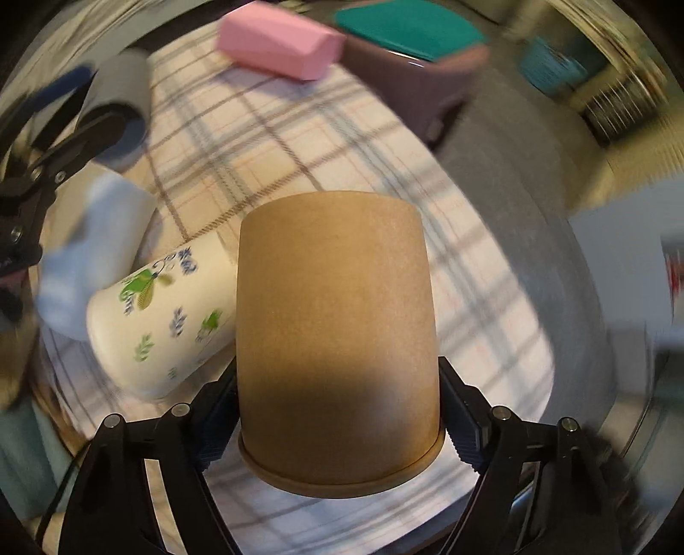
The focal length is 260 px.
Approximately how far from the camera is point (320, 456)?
0.061 metres

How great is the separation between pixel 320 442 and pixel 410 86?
0.417 m

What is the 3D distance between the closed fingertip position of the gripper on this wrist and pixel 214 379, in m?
0.089

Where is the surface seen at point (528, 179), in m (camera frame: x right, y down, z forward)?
(0.757, -0.439, 0.810)

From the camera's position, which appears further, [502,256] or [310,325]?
[502,256]

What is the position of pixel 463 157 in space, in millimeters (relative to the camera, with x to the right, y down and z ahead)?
(427, -457, 779)

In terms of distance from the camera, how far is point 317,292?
0.225 feet

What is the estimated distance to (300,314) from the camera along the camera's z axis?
0.069 m

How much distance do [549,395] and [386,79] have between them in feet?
1.429

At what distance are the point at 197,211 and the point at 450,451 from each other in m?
0.257

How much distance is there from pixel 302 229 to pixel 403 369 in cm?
4.8

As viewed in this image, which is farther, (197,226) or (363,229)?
(197,226)

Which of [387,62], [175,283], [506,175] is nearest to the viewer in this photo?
[175,283]

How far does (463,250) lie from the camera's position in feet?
0.572

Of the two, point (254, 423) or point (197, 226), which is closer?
point (254, 423)

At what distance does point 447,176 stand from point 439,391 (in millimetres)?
161

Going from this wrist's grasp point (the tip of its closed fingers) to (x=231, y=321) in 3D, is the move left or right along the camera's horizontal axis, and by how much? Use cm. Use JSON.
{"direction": "left", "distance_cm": 5.2}

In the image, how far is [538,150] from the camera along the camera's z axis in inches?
33.09

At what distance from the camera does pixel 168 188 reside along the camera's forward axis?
157 millimetres

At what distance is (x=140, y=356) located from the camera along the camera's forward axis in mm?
89

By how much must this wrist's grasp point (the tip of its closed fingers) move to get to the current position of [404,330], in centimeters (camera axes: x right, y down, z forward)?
(1.6, -2.4, -5.8)

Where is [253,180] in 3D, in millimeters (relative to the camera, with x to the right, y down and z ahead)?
(-61, -74, 164)

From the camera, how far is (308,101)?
0.571ft

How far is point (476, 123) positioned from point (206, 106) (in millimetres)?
1045

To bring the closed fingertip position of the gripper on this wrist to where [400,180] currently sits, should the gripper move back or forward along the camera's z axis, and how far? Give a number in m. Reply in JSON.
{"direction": "forward", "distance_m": 0.045}

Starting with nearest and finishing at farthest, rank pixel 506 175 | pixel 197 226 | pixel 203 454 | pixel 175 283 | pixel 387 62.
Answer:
1. pixel 203 454
2. pixel 175 283
3. pixel 197 226
4. pixel 387 62
5. pixel 506 175

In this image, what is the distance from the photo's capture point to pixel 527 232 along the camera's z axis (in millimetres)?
783
